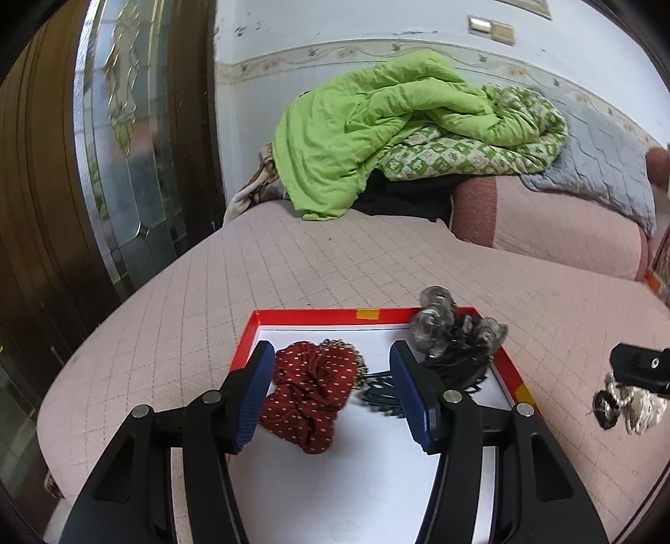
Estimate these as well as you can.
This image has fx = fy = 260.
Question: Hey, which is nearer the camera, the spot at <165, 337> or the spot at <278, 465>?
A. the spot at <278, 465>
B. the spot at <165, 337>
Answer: A

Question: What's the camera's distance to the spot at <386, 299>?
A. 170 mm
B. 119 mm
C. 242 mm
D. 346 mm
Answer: D

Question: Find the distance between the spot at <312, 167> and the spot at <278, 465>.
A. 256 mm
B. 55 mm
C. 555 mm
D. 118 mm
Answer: C

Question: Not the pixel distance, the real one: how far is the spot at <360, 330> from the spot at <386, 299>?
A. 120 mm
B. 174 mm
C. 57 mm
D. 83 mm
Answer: D

